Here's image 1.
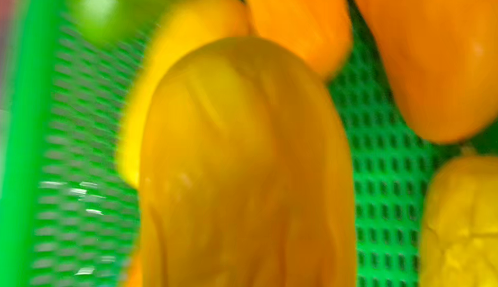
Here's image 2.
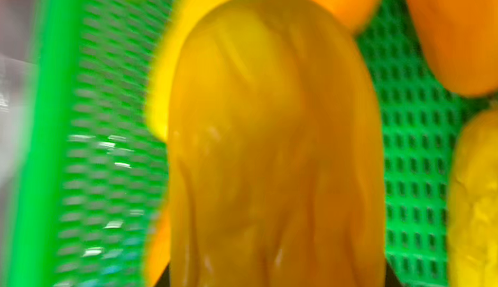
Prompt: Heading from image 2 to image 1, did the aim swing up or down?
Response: Up

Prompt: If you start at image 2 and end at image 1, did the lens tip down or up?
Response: Up

